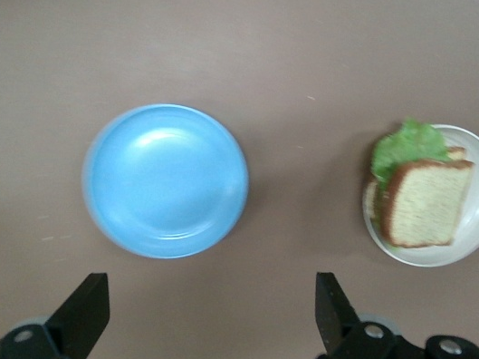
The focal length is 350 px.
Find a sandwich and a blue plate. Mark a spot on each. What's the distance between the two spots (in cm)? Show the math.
Sandwich: pixel (420, 179), depth ≈ 41.6 cm
Blue plate: pixel (167, 177), depth ≈ 45.6 cm
Difference across the image ≈ 31.0 cm
Depth difference = 45.6 − 41.6 = 4.0 cm
Distance = √(difference across the image² + depth difference²) = √(31.0² + 4.0²) = 31.3 cm
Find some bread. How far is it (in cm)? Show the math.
Pixel: (423, 198)
Opposite edges: (426, 160), (426, 245)
Span in the image = 245 − 160 = 85 px
True span ≈ 10.7 cm
Depth = focal length × true span / span in the image = 350 × 10.7 / 85 = 44.1 cm
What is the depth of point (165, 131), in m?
0.45
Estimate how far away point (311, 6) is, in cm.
44.7
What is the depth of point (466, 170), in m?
0.44
